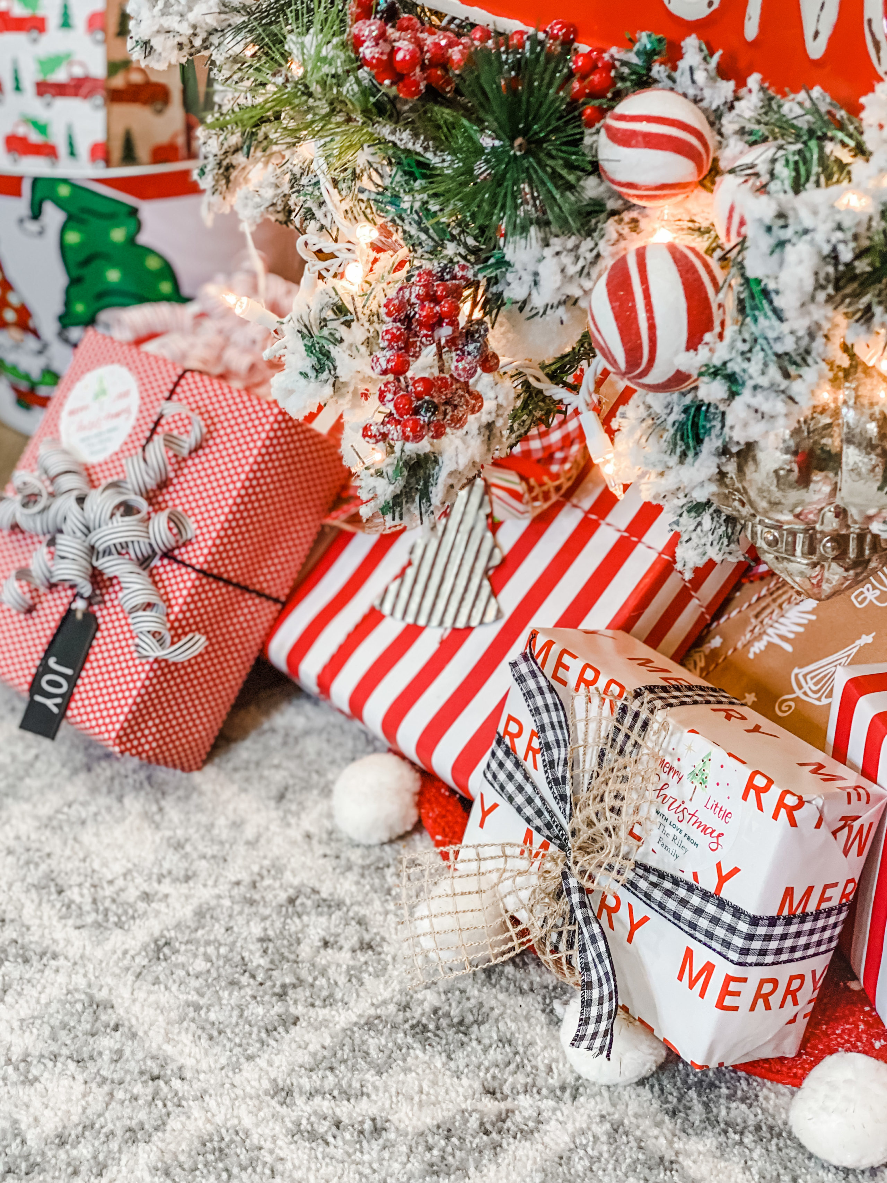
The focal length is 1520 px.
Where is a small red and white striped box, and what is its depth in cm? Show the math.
Location: (472, 665)
Opposite edges: (295, 679), (741, 566)
Size in the image = sqrt((741 - 295)^2 + (679 - 566)^2) = 460 px
Real size ≈ 28.8 cm
Depth = focal length * real size / size in the image = 1520 * 28.8 / 460 = 95.2 cm
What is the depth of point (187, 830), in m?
0.94
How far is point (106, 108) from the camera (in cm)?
104.0
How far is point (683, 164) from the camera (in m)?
0.70
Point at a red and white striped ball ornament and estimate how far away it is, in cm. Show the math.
Location: (654, 313)
Opposite edges: (626, 380), (681, 246)
Size in the image = sqrt((681 - 626)^2 + (380 - 246)^2) = 145 px
Real size ≈ 6.7 cm
Depth = focal length * real size / size in the image = 1520 * 6.7 / 145 = 70.2 cm
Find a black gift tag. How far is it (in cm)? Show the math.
Location: (59, 672)
Opposite edges: (34, 734), (85, 608)
Size in the image = sqrt((85 - 34)^2 + (734 - 608)^2) = 136 px
Real size ≈ 8.7 cm
Depth = focal length * real size / size in the image = 1520 * 8.7 / 136 = 97.2 cm
